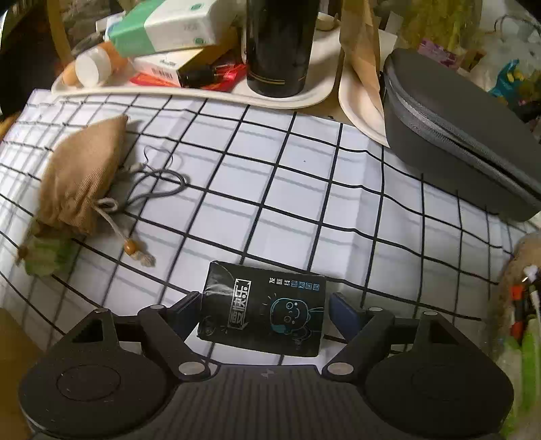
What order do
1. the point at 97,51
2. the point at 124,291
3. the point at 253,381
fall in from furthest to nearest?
1. the point at 97,51
2. the point at 124,291
3. the point at 253,381

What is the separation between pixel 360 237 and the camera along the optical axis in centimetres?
18.6

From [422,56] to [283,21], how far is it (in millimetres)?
154

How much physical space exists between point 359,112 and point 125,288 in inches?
10.46

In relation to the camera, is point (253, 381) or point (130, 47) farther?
point (130, 47)

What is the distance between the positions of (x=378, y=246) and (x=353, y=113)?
13.3cm

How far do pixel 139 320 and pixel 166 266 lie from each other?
10.1 cm

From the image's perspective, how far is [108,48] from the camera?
0.682ft

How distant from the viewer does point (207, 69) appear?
0.223 metres

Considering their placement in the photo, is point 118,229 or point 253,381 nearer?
point 253,381

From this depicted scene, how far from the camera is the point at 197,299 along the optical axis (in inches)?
4.91

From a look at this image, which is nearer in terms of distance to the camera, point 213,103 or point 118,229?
point 118,229

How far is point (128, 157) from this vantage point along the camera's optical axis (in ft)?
0.691

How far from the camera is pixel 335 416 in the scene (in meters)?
0.041

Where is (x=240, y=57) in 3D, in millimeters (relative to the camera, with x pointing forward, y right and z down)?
(244, -31, -209)

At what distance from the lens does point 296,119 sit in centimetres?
22.8

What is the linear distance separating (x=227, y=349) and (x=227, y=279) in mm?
61

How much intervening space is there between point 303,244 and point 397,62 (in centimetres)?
19.0

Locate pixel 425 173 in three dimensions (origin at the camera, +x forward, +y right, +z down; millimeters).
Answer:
(185, 138, -55)

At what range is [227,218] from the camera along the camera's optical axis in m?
0.192

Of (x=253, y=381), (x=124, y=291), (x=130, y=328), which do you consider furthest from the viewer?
(x=124, y=291)

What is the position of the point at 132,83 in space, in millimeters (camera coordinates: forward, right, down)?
(246, -172, -193)

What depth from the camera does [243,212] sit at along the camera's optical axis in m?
0.194
